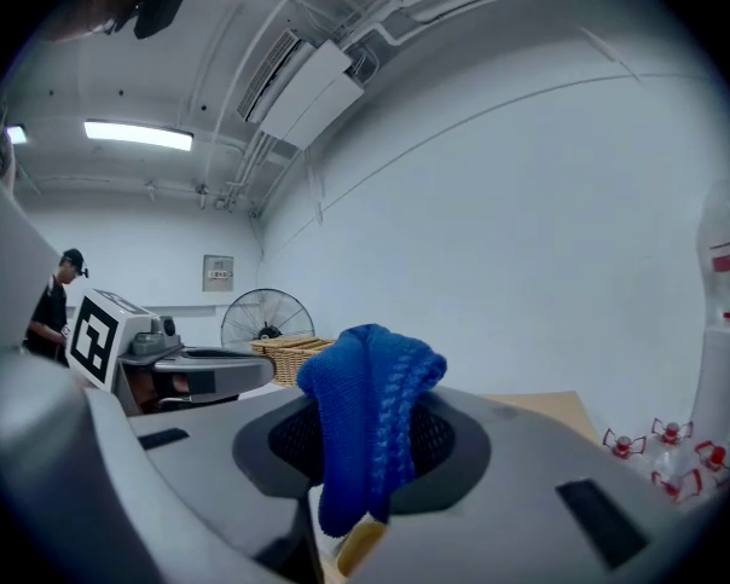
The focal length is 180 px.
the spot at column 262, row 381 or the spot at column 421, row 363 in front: the spot at column 421, row 363
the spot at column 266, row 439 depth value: 4.7 cm
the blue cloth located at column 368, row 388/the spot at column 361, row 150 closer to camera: the blue cloth located at column 368, row 388
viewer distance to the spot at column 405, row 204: 107.4 cm
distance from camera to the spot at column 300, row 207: 197.0 cm
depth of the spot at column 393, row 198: 113.6 cm
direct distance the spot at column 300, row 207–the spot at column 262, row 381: 222.3 cm
